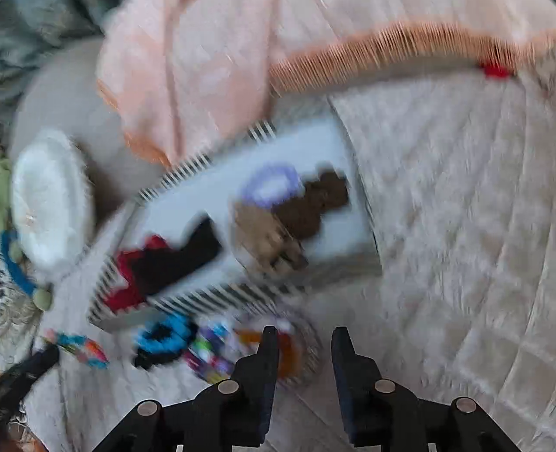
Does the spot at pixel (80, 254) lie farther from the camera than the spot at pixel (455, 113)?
Yes.
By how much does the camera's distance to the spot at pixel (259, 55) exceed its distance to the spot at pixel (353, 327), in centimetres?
Approximately 18.9 centimetres.
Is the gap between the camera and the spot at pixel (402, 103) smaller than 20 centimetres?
No.
